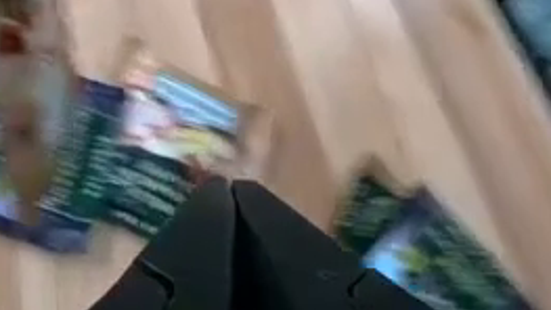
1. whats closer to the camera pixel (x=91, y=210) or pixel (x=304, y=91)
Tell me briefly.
Pixel (x=91, y=210) sits closer.
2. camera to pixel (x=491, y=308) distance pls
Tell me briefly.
Roughly 27.6 cm from the viewpoint.
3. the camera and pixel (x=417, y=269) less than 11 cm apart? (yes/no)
No
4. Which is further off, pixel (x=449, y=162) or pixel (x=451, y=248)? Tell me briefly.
Pixel (x=449, y=162) is deeper.
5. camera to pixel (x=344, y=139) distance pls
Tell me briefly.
About 30.0 cm from the camera.
